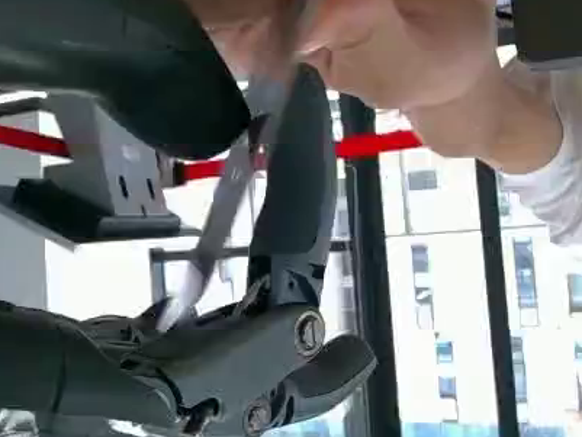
The range from the camera to the point at 494,251 is 3.03m.
The point at 540,272 is at a depth of 2.94m.
From the lens, the point at 536,285 is about 2.94m away.
The point at 404,248 has a depth from the camera of 3.20m.
Relative to the camera, the point at 559,317 sits at a depth of 2.88m.
